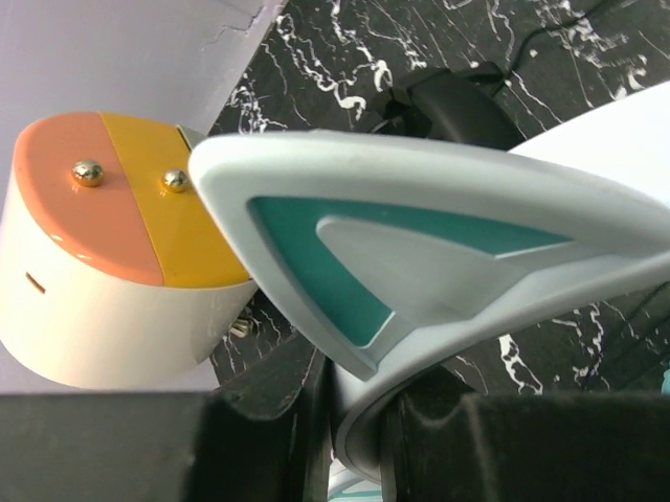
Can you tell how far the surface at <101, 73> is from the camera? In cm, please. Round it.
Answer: 55
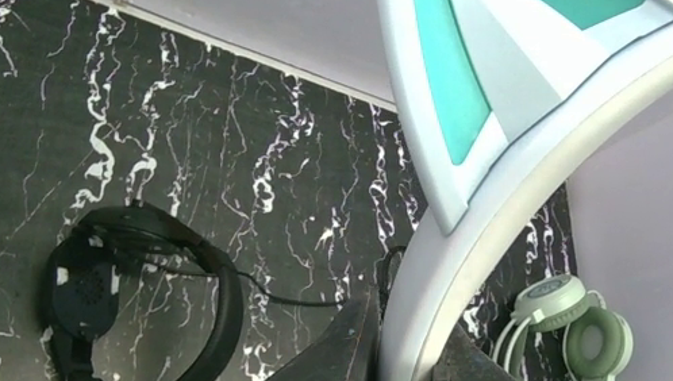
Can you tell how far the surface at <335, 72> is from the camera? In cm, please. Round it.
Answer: 80
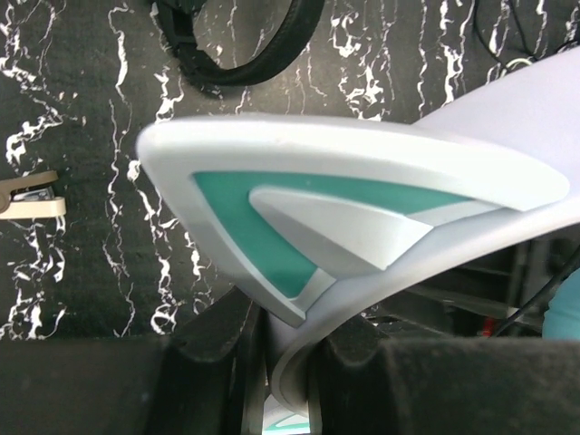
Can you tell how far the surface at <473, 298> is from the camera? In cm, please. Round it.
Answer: 26
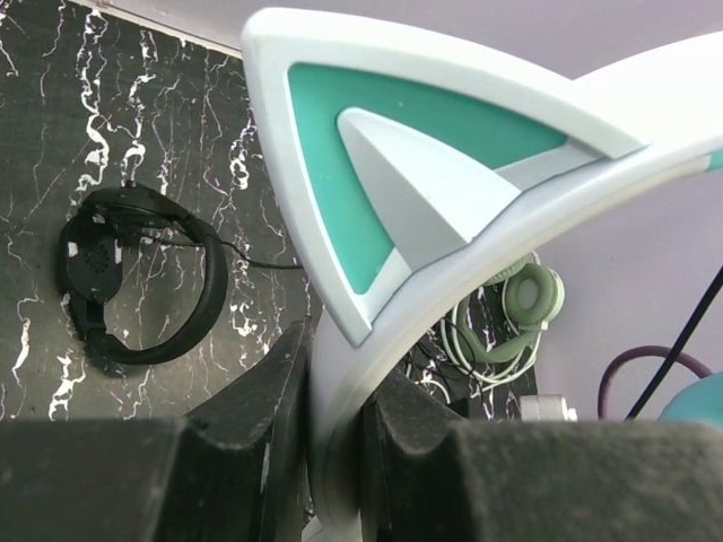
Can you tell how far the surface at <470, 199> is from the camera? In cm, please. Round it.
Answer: 8
